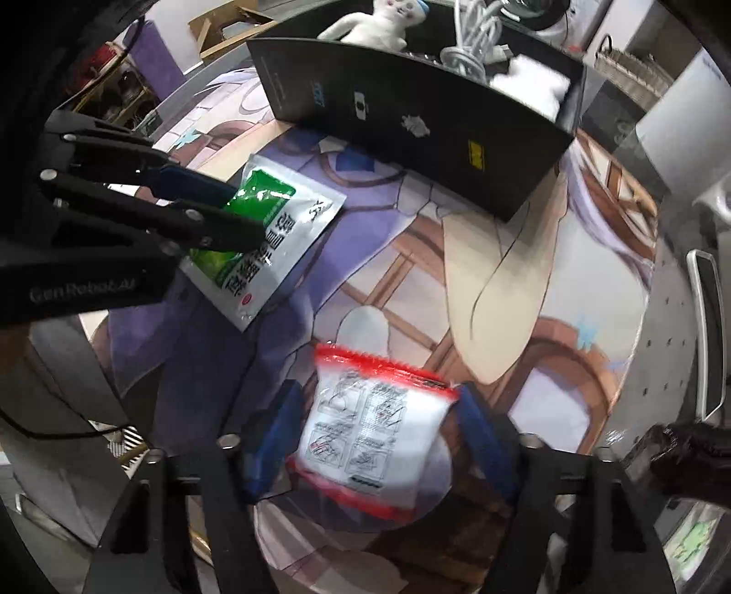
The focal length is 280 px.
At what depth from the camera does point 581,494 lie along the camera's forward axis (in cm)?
5.5

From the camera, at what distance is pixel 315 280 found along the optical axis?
133mm

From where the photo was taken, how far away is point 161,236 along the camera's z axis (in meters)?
0.066

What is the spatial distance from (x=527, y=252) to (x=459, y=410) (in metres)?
0.092

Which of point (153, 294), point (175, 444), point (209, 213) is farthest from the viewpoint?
point (175, 444)

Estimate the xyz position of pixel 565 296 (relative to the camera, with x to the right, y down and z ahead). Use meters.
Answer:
(0.104, -0.011, 0.131)

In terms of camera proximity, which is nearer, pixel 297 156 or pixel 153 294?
pixel 153 294

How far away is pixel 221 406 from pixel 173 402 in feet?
0.117

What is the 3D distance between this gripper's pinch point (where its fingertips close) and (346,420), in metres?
0.032

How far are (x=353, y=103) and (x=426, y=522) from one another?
0.216m

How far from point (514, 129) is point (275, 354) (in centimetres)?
14.4

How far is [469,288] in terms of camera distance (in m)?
0.132

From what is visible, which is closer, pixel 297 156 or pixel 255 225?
pixel 255 225

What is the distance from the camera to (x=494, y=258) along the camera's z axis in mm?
135

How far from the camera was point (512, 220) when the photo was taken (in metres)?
0.139

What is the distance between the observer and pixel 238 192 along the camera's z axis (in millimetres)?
133

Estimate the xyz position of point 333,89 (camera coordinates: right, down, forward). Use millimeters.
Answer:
(-24, -118, 109)

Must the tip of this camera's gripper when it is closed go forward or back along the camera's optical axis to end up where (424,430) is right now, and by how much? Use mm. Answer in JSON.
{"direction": "back", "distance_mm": 31}

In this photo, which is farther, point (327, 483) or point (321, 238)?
point (321, 238)

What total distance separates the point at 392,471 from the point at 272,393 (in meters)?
0.067

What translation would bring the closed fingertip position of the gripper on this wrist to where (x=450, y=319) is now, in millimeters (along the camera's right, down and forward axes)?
(33, -35, 0)

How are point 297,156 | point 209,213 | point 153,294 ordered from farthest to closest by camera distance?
1. point 297,156
2. point 209,213
3. point 153,294

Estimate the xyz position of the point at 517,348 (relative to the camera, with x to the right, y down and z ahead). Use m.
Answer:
(0.069, 0.016, 0.127)

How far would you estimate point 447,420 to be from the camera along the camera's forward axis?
12.1 cm

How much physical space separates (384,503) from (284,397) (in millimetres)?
58

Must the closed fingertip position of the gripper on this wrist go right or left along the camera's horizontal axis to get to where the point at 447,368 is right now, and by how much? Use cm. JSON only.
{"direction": "right", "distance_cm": 3.1}

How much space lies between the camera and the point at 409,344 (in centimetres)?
12.7
